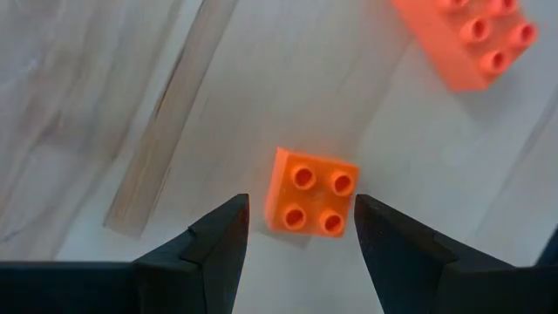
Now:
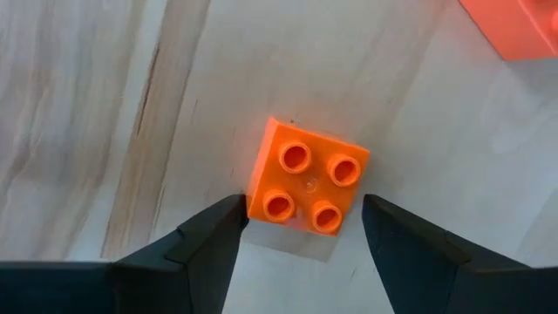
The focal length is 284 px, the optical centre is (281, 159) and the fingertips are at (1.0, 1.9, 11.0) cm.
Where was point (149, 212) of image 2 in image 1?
[154, 188]
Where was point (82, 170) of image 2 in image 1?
[101, 145]
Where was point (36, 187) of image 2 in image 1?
[58, 154]
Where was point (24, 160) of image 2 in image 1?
[53, 128]
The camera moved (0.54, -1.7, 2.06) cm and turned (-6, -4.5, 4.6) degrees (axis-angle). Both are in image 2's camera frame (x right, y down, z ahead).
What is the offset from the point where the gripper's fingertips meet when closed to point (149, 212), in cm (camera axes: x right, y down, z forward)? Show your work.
Same point in image 1: (154, 188)
Lens distortion: small
Without the rotation = (154, 188) rotated by (6, 4.5, -4.6) degrees = (182, 167)
Disparity in y = 167 - 212 = -45 px
Pixels from centre = 167 - 159 = 8 px
Depth = (focal length × move down - pixels from centre × move ahead) / disparity = (284 × (-1.7) - 8 × 2.06) / (-45) = (-482.8 - 16.48) / (-45) = -499.28 / (-45) = 11.1 cm
Right of the camera = (x - centre x) × depth / focal length = (149 - 281) × 11.1 / 284 = -5.2 cm
Down from the camera = (y - centre y) × depth / focal length = (212 - 159) × 11.1 / 284 = 2.1 cm
From the fingertips = (right, down, depth) - fingertips = (-5.2, 2.1, 11.1) - (1.0, 1.9, 11.0) = (-6.2, 0.2, 0.1) cm
Would closing now pinch that exact spot? no
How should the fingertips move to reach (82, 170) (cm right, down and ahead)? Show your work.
Same point in image 1: (101, 145)
Lens distortion: small
Without the rotation = (101, 145) rotated by (6, 4.5, -4.6) degrees = (128, 129)
Disparity in x = 128 - 82 = 46 px
Pixels from centre = 128 - 281 = -153 px
Depth = (focal length × move right - pixels from centre × move ahead) / disparity = (284 × 0.54 - (-153) × 2.06) / 46 = (153.36 - (-315.18)) / 46 = 468.54 / 46 = 10.2 cm
Right of the camera = (x - centre x) × depth / focal length = (82 - 281) × 10.2 / 284 = -7.1 cm
Down from the camera = (y - centre y) × depth / focal length = (170 - 159) × 10.2 / 284 = 0.4 cm
From the fingertips = (right, down, depth) - fingertips = (-7.1, 0.4, 10.2) - (1.0, 1.9, 11.0) = (-8.1, -1.5, -0.8) cm
Would closing now pinch that exact spot? no
